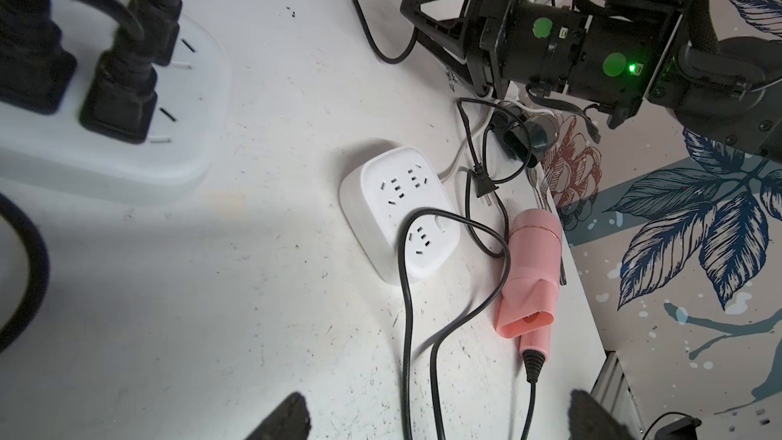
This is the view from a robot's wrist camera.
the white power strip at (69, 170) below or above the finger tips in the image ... Above.
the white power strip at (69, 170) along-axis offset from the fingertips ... 5 centimeters.
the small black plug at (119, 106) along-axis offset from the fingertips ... 6 centimeters.
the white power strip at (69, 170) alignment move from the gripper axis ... 14 centimeters left, then 5 centimeters up.
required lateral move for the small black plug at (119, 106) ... Left.
